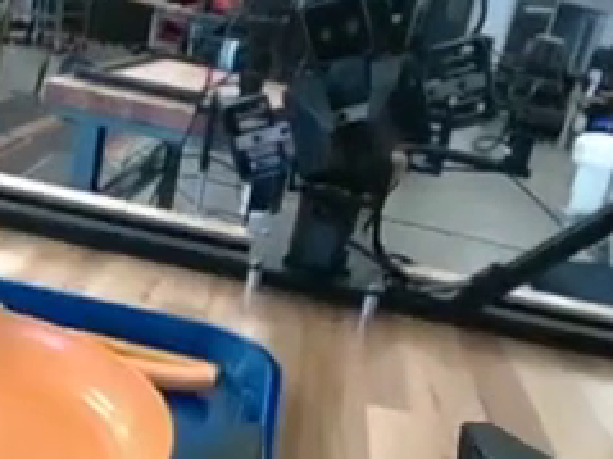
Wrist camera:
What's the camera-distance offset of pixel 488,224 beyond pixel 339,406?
330 cm
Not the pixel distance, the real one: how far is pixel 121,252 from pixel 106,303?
19 cm
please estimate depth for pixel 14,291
58 cm
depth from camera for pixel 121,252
77 cm
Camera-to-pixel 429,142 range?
59 cm
